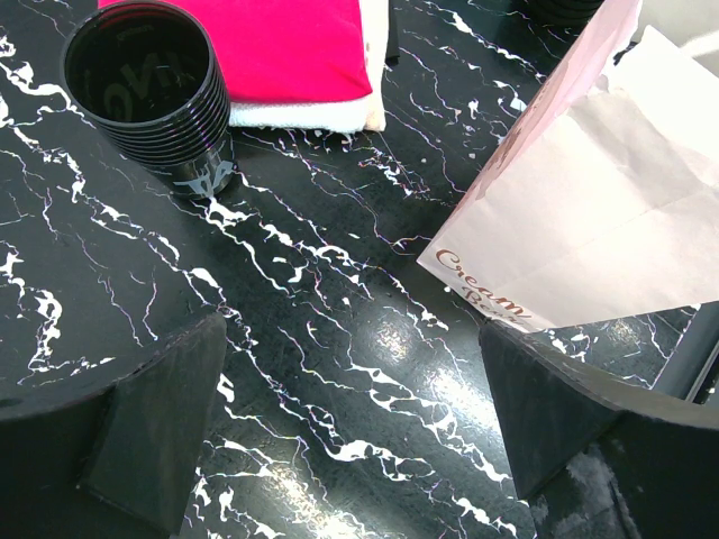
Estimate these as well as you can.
Give the depth of the pink napkin at x=281, y=45 relative to the camera.
14.5 in or so.
What distance separates the pink napkin at x=281, y=45 from the bag at x=584, y=226?
The distance is about 11.4 in.
Compute the depth of the surface at x=397, y=90 in camera coordinates.
The camera is 17.1 in from the surface at x=397, y=90.
how far away is the bag at x=584, y=226 from the camera in this shot
Approximately 8.3 in.
What's the camera depth reading for the surface at x=537, y=514?
It's roughly 4.1 in from the lens.
